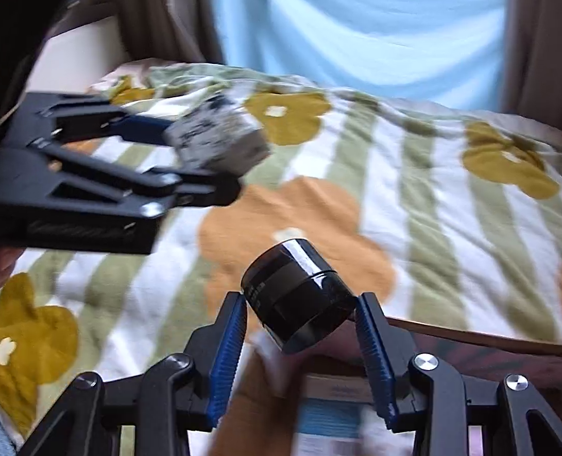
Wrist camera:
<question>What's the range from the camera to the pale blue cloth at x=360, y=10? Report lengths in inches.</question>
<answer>34.0 inches.</answer>
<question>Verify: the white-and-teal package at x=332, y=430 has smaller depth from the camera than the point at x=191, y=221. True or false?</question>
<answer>True.</answer>
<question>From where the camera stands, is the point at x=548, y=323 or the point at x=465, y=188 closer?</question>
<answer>The point at x=548, y=323.</answer>
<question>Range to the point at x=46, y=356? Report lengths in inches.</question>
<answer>12.2 inches.</answer>
